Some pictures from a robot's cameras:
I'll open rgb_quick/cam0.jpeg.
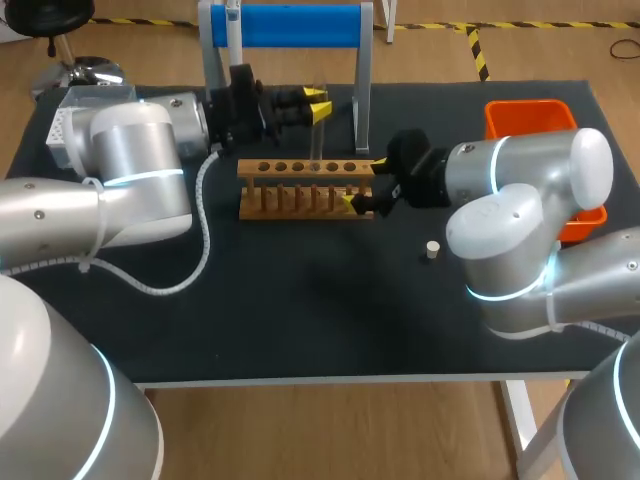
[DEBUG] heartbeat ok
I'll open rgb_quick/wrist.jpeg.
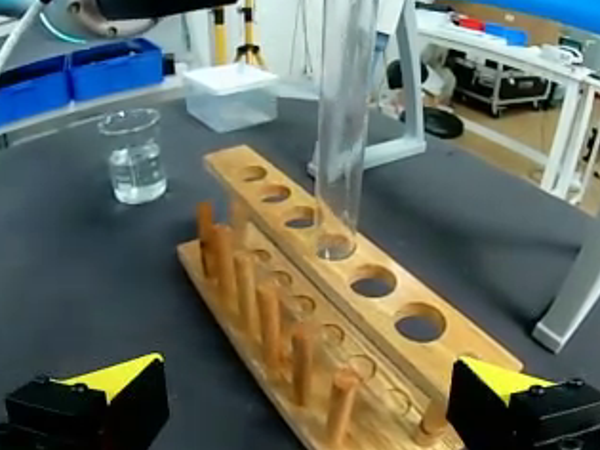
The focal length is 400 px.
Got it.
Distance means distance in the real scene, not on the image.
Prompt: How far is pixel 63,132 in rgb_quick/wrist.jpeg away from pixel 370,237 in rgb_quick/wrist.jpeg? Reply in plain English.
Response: Close to 0.539 meters.

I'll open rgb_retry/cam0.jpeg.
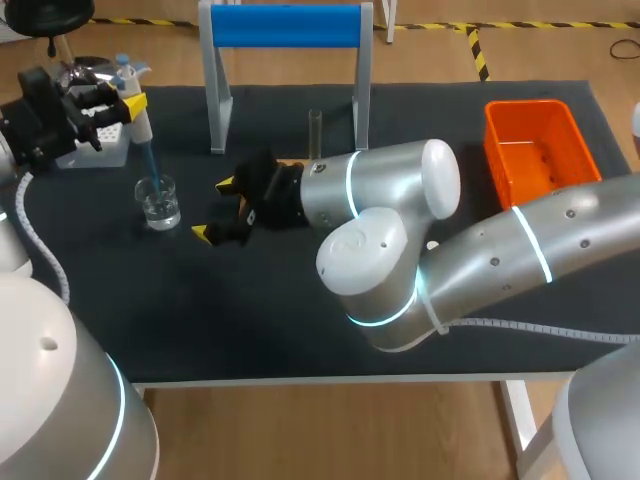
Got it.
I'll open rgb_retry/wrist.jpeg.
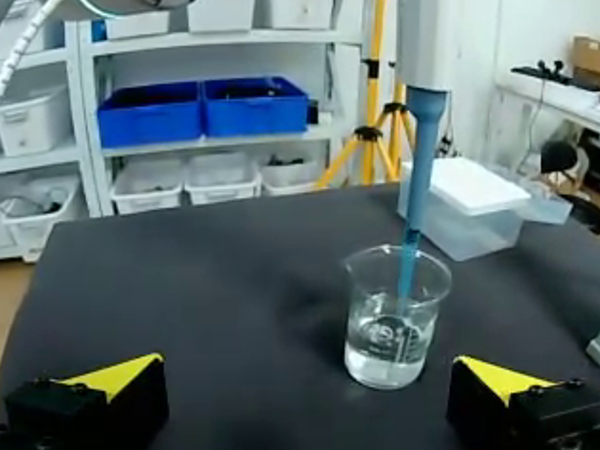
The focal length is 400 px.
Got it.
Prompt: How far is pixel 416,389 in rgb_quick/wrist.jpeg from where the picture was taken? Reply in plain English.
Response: Approximately 0.206 meters.

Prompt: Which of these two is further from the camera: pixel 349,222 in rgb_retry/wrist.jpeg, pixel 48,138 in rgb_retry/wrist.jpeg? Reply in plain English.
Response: Pixel 48,138 in rgb_retry/wrist.jpeg.

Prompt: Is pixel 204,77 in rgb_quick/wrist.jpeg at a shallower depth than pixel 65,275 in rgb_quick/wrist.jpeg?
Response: Nope

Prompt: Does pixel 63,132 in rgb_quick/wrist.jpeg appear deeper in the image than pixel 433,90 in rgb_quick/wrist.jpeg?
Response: Nope

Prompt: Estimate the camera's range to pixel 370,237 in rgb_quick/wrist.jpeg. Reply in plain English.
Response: I'd estimate 0.346 meters.

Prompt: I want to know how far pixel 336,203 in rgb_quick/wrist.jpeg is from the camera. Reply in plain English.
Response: Depth: 0.175 meters.

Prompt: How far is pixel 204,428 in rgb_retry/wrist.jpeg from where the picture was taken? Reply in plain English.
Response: I'd estimate 0.228 meters.

